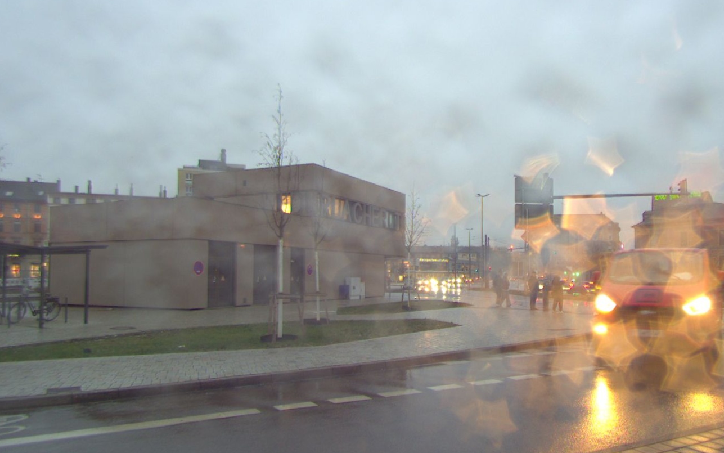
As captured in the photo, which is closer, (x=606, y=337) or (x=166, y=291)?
(x=606, y=337)

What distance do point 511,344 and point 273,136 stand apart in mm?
7285

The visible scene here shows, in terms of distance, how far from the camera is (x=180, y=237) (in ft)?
77.3

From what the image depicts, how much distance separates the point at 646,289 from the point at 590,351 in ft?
4.52

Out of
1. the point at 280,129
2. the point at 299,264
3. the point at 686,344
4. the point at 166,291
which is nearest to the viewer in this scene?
the point at 686,344

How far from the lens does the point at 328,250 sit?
33.0m

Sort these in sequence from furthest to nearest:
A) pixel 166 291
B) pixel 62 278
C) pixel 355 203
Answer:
pixel 355 203, pixel 62 278, pixel 166 291

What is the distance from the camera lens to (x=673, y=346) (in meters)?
8.74

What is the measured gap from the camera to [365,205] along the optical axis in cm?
3768

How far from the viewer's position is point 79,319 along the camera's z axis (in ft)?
61.6

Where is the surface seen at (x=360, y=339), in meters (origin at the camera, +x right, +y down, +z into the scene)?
(-0.02, 2.31, 11.65)

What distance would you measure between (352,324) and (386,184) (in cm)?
2453

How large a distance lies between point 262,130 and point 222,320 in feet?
26.2

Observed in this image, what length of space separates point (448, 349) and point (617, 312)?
3.04 metres

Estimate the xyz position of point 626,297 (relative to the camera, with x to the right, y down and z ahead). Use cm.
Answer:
(458, 119, 928)

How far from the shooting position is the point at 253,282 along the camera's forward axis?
90.9 ft

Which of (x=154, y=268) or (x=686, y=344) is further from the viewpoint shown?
(x=154, y=268)

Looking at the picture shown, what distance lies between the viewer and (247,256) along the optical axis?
87.1 ft

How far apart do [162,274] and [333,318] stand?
28.0 ft

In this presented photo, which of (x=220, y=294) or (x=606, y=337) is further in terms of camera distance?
(x=220, y=294)

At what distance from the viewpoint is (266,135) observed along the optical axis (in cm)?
1363

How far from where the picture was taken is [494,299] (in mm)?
27911

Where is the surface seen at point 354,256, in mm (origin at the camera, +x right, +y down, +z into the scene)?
(-446, 1877, 35931)
